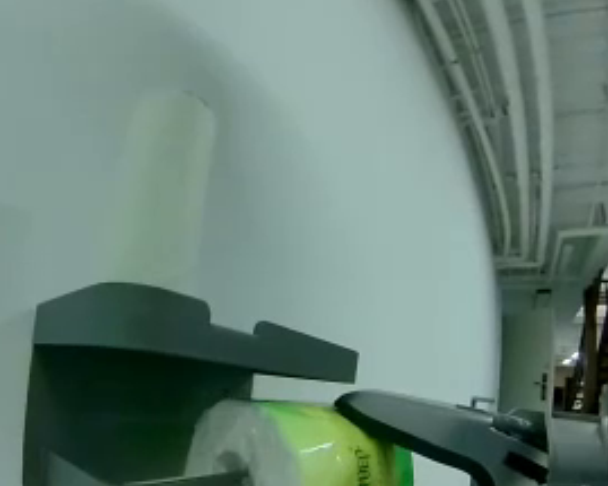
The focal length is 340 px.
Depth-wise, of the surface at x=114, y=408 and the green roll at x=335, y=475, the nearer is the green roll at x=335, y=475.
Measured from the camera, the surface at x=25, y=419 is 4 in away.
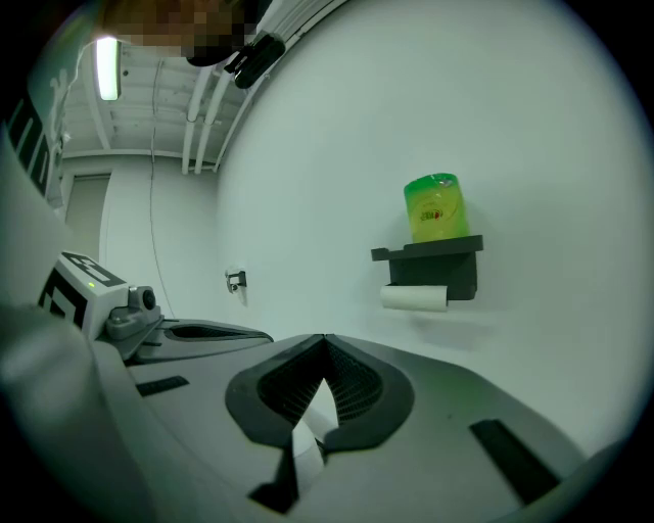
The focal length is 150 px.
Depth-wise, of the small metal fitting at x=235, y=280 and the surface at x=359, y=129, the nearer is the surface at x=359, y=129.
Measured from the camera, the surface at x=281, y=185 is 23 in away.
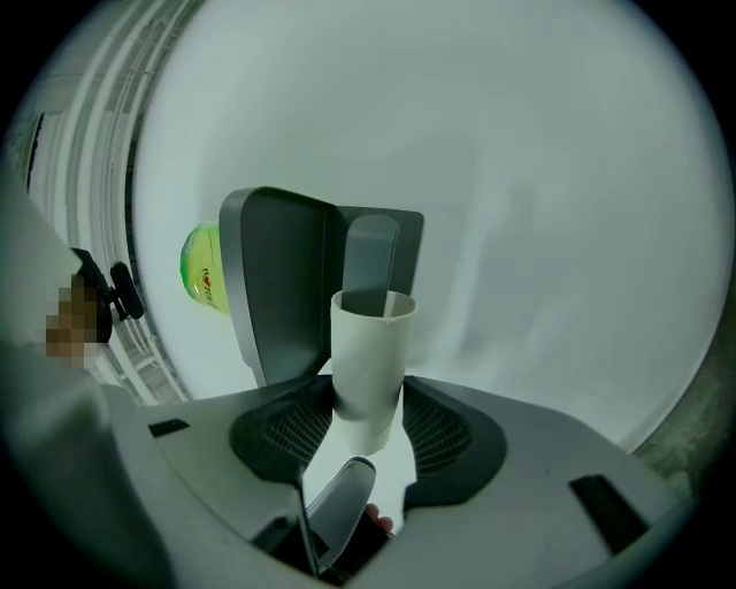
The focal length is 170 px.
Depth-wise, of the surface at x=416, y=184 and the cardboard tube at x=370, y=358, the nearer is the cardboard tube at x=370, y=358.
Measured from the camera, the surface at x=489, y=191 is 4 in away.
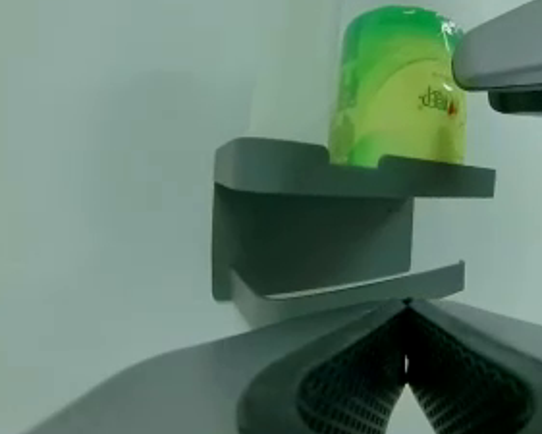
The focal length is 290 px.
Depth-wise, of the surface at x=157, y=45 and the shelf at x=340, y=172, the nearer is the shelf at x=340, y=172.
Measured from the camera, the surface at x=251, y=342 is 3 in away.
